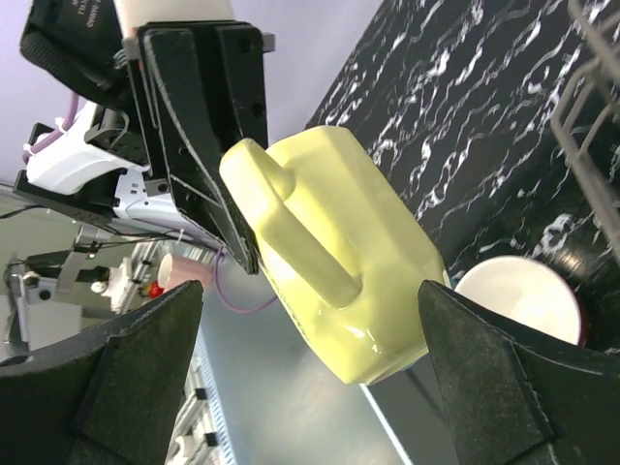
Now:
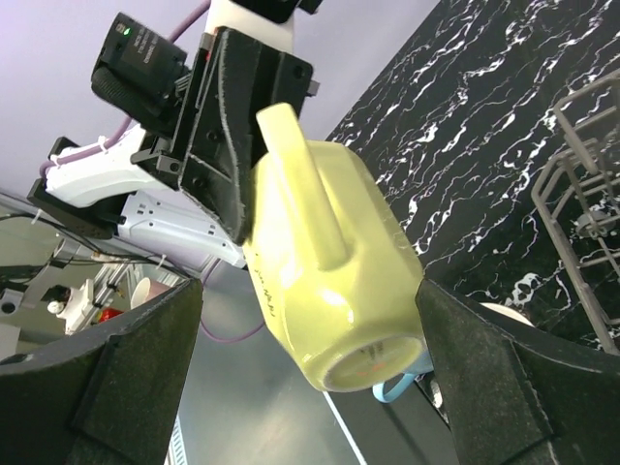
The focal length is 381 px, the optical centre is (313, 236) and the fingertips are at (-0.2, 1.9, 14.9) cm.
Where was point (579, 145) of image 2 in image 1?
[604, 52]
